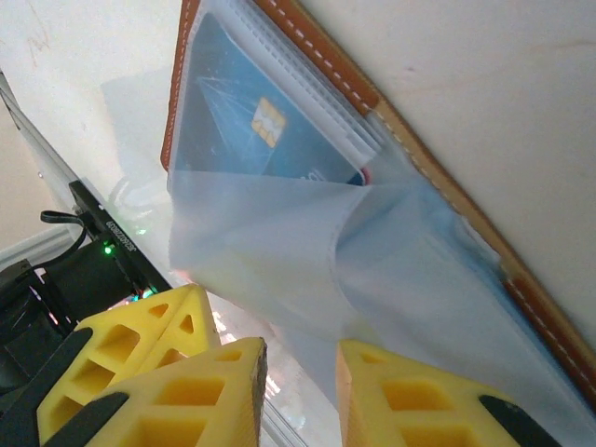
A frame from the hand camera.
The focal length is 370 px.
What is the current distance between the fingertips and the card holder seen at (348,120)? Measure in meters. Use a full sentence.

Measured from the fingertips, the card holder seen at (348,120) is 0.059 m away.

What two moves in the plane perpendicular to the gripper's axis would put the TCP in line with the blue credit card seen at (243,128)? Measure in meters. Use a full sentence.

To center the blue credit card seen at (243,128) on the tool axis, the gripper moves 0.016 m left and 0.051 m up.

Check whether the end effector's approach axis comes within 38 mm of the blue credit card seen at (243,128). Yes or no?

No

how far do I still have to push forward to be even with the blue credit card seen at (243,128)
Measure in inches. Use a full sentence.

The approach-axis offset between the TCP and the blue credit card seen at (243,128) is 1.2 in.

